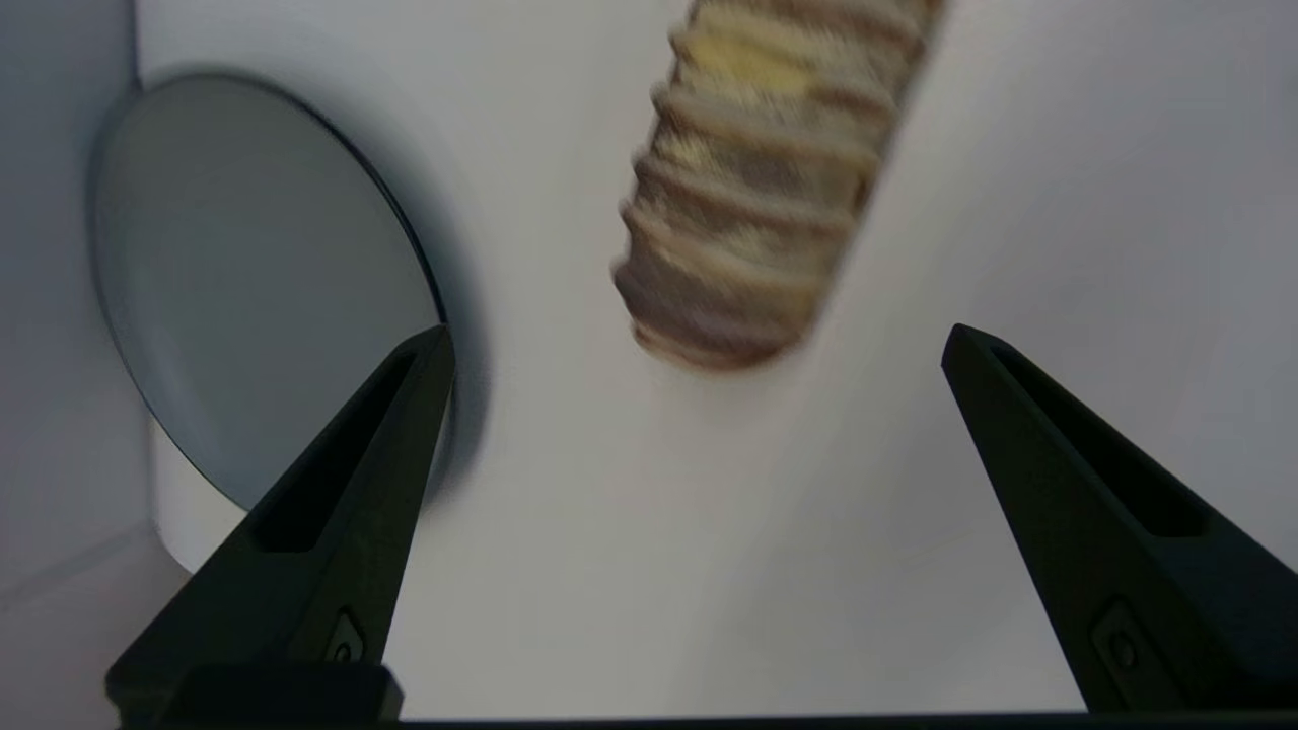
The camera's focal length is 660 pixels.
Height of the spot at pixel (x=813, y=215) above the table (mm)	38
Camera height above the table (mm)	220
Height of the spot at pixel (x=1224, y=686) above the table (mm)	155
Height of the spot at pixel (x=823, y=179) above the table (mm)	39
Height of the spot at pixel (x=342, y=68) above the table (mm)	0
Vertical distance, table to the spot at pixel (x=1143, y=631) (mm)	145
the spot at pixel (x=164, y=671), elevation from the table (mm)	195
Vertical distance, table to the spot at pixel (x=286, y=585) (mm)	183
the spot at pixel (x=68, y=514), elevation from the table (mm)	50
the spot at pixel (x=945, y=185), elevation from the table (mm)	0
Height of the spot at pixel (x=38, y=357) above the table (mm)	53
